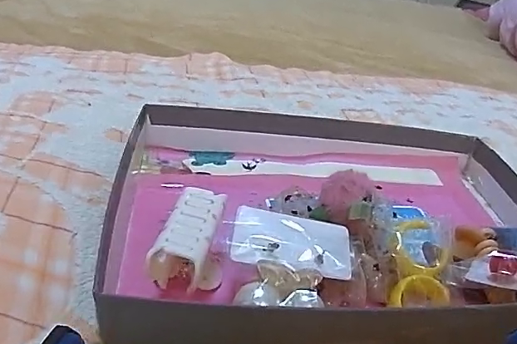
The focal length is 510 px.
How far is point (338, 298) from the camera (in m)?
0.260
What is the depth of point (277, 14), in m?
1.056
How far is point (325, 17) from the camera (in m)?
1.117
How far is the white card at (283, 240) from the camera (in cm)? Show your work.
Actual size ≈ 6.3 cm
Endpoints: (233, 232), (351, 253)
Apparent size = √((351 - 233)² + (253 - 232)²) = 120 px
Distance = focal length × actual size / apparent size = 510 × 6.3 / 120 = 26.8 cm
